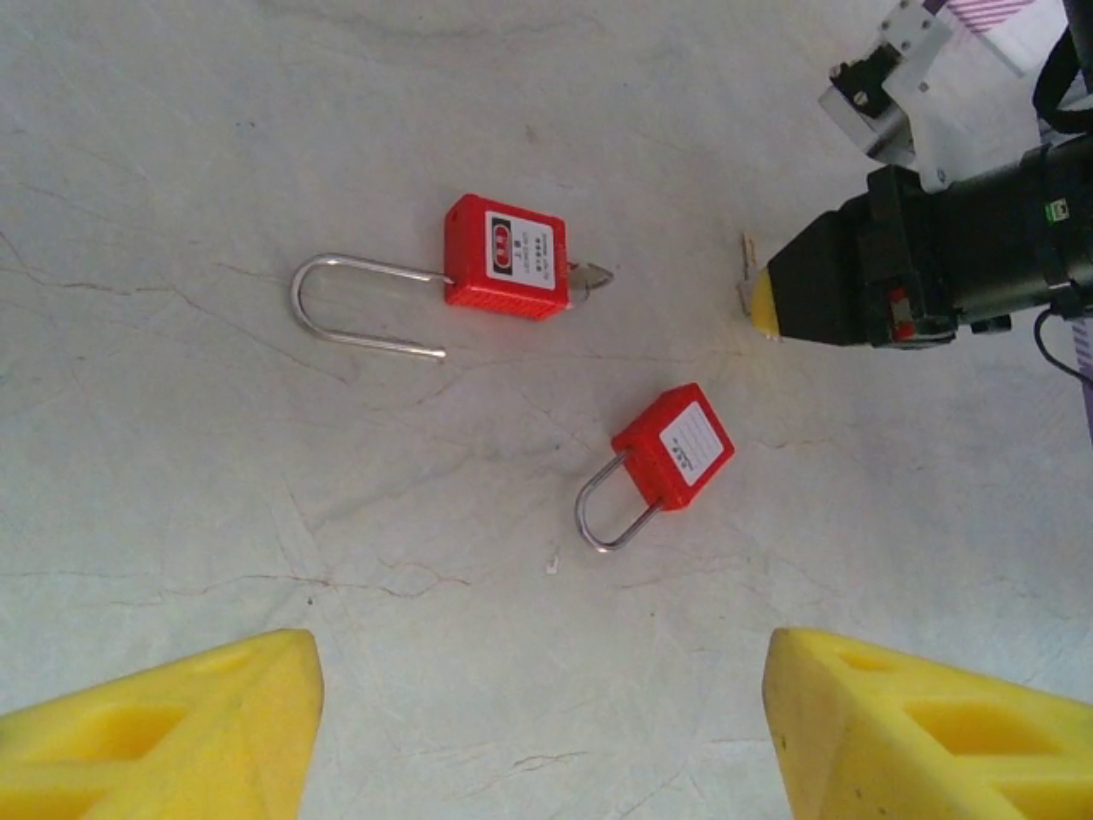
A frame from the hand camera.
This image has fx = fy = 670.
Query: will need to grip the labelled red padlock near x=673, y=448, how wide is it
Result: 41 mm
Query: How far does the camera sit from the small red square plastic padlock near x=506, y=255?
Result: 253 mm
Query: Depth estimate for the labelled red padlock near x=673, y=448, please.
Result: 283 mm
